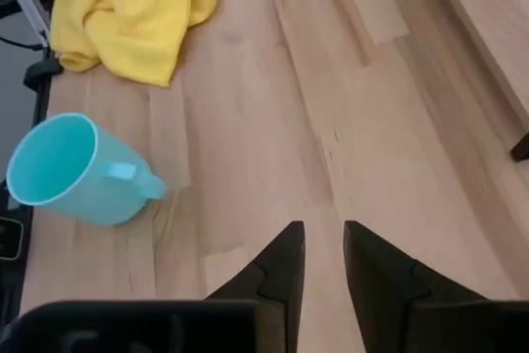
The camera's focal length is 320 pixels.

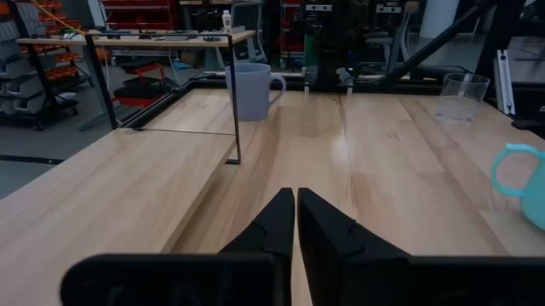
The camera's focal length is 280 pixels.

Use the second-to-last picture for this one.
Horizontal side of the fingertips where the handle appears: left
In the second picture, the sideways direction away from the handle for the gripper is left.
